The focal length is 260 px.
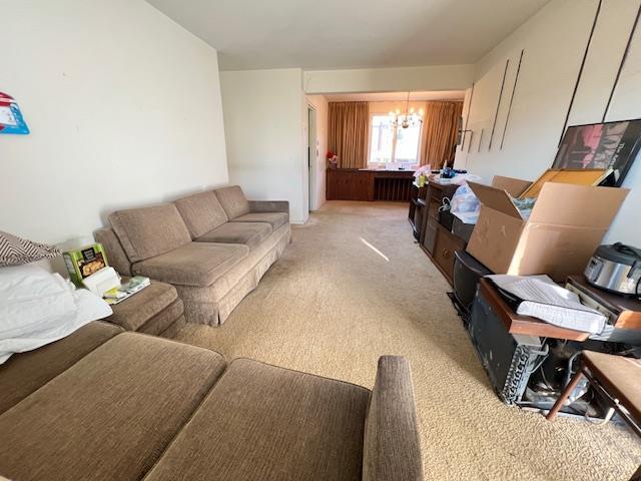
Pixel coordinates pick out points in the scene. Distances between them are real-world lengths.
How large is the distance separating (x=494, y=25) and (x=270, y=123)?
3092 millimetres

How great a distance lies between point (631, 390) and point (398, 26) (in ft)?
10.5

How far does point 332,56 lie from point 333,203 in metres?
3.45

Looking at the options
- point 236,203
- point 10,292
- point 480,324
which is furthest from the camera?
point 236,203

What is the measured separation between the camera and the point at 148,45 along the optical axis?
2.21m

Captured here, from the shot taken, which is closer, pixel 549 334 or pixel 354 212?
pixel 549 334

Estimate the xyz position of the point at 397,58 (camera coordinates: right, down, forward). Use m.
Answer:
(1.05, -2.50, 3.53)

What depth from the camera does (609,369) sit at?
3.18 feet

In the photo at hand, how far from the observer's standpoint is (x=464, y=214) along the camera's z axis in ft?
7.40

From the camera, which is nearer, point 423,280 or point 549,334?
point 549,334

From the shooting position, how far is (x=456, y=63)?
370 cm

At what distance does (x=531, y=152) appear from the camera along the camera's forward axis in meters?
2.20

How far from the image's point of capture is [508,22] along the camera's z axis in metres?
2.46

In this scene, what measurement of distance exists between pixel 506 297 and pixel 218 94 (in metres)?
3.66

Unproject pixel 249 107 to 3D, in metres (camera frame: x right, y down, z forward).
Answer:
(-1.18, -2.21, 4.28)

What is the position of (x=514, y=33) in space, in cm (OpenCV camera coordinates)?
(196, -209, 260)

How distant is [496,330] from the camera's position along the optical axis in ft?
4.60

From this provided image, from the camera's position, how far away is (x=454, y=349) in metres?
1.70

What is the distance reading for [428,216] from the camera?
3352 mm

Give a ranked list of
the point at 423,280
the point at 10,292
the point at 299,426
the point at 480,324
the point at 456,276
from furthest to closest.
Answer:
the point at 423,280, the point at 456,276, the point at 480,324, the point at 10,292, the point at 299,426

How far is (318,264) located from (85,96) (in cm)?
239

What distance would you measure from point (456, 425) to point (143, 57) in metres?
3.36

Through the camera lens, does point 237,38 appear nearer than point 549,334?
No
